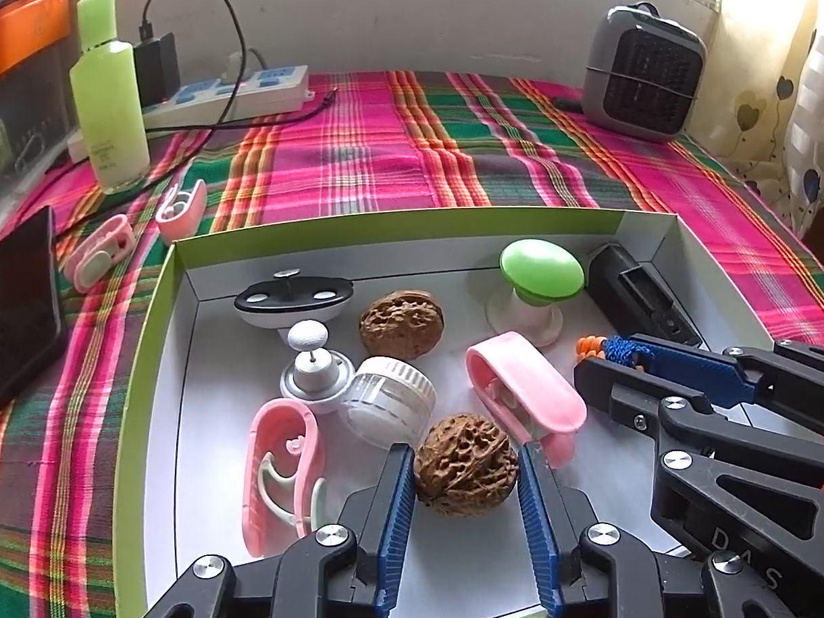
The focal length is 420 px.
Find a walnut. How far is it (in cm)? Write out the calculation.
Pixel: (467, 462)
Opposite edges: (443, 513), (490, 420)
Apparent size = sqrt((490 - 443)^2 + (513 - 420)^2) = 104 px
True size: about 2.9 cm
Distance from the camera = focal length * true size / apparent size = 420 * 2.9 / 104 = 11.7 cm
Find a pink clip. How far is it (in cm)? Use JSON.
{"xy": [512, 376], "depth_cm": 13.0}
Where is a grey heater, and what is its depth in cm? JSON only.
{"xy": [643, 75], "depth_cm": 29.9}
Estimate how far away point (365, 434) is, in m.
0.12
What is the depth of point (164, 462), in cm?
10.5
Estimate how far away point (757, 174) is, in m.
0.54
